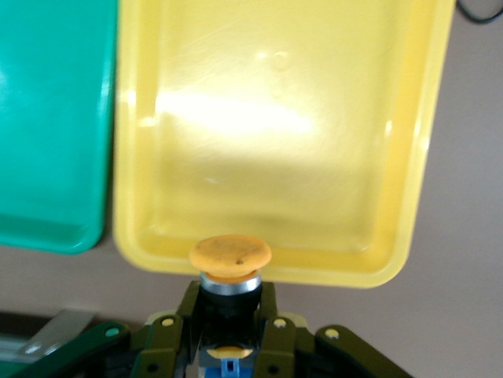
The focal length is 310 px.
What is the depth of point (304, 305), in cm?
31.3
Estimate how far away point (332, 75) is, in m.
0.28
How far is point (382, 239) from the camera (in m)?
0.29
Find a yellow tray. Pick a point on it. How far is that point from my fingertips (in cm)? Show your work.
Where the fingertips would meet: at (233, 301), depth ≈ 16.4 cm
Yellow tray: at (275, 118), depth ≈ 28.0 cm
Forward = object depth - fingertip depth = 28.0 - 16.4 = 11.6 cm
Right of the fingertips ≈ 3.1 cm
Down from the fingertips ≈ -12.6 cm
Distance = √(forward² + right² + down²) = √(11.6² + 3.1² + (-12.6)²) = 17.4 cm
